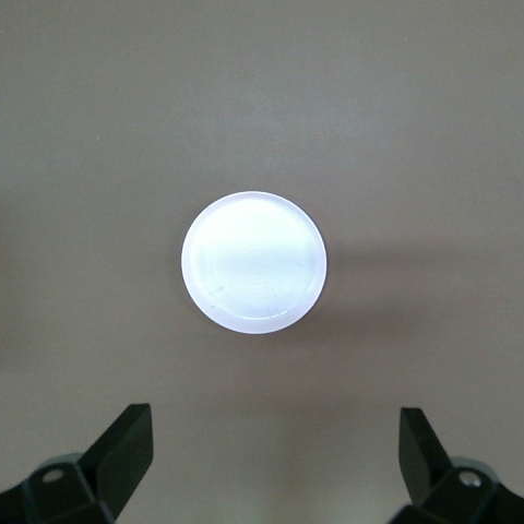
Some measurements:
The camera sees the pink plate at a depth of 555 millimetres.
